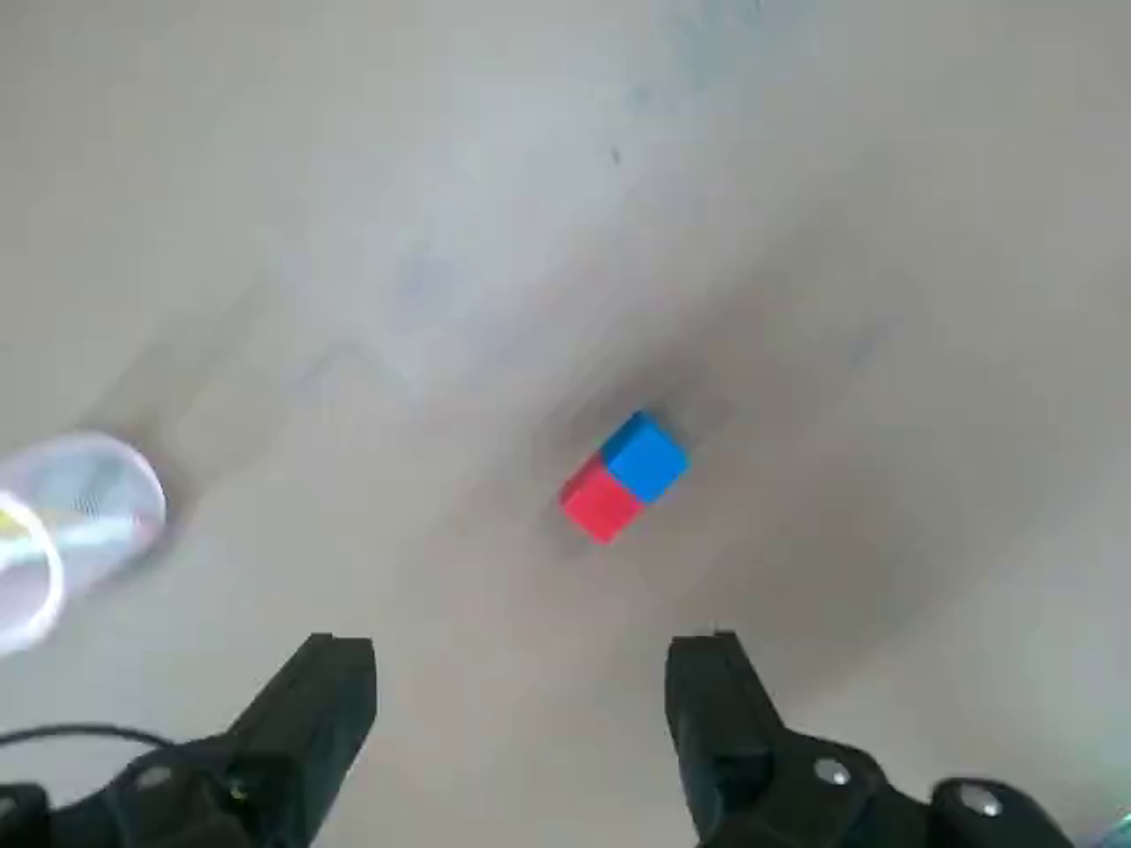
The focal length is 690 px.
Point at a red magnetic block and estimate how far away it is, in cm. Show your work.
Pixel: (594, 499)
Edge pixels: (574, 475), (622, 527)
Size in pixels = sqrt((622 - 574)^2 + (527 - 475)^2) = 71 px
Physical size ≈ 4.1 cm
Depth = focal length * physical size / size in pixels = 690 * 4.1 / 71 = 39.8 cm
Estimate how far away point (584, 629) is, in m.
0.447
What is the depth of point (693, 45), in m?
0.358
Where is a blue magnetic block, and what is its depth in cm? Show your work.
Pixel: (642, 454)
Edge pixels: (618, 431), (670, 483)
Size in pixels = sqrt((670 - 618)^2 + (483 - 431)^2) = 74 px
Physical size ≈ 4.3 cm
Depth = focal length * physical size / size in pixels = 690 * 4.3 / 74 = 40.1 cm
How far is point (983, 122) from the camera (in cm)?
36.9
